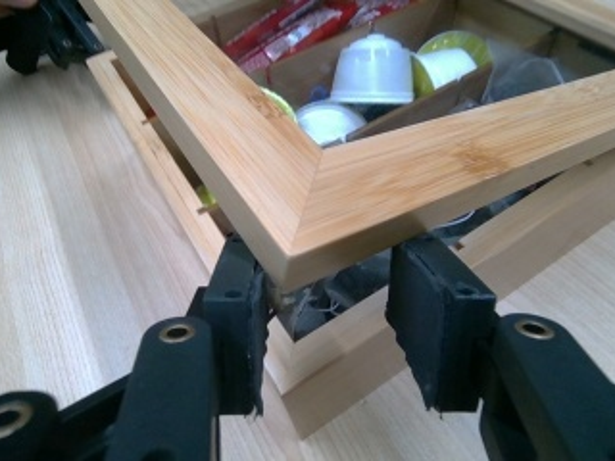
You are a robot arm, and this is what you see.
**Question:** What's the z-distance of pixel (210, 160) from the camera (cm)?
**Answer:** about 9.2cm

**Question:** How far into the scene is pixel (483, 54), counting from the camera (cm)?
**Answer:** about 23.6cm

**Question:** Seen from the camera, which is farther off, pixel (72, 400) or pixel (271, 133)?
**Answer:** pixel (72, 400)

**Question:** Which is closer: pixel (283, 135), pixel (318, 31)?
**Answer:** pixel (283, 135)

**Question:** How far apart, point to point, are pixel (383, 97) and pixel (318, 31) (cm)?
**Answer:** about 7.0cm

